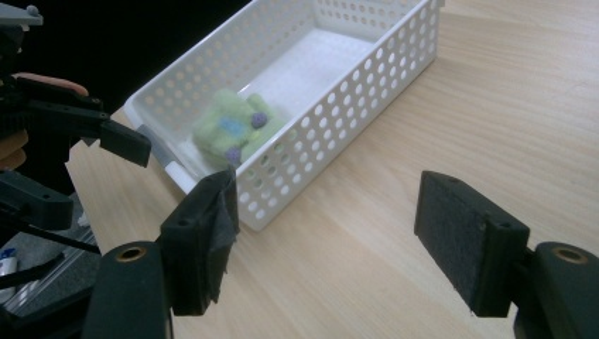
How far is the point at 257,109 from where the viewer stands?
0.32 m

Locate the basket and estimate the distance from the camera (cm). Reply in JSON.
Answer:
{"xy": [339, 106], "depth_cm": 25.9}

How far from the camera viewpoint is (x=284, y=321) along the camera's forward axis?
230mm

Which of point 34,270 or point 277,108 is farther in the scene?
point 34,270

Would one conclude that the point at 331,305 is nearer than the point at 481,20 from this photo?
Yes

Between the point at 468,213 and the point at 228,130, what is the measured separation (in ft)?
0.85

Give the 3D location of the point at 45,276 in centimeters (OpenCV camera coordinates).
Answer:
(-103.4, 43.7, 124.6)

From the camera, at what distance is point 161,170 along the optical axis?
0.38 metres

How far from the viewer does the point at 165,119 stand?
370 millimetres

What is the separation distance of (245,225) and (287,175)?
0.07m

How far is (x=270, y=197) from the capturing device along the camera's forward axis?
0.26 m

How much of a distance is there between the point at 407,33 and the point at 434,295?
213 mm

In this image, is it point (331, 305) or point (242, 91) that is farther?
point (242, 91)

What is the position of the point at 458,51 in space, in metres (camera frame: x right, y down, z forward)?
(0.169, -0.125, 0.323)

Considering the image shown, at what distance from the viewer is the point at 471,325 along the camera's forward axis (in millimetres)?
190

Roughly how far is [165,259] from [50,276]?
5.205 ft

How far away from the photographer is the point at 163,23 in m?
0.73

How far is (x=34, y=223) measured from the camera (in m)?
0.16
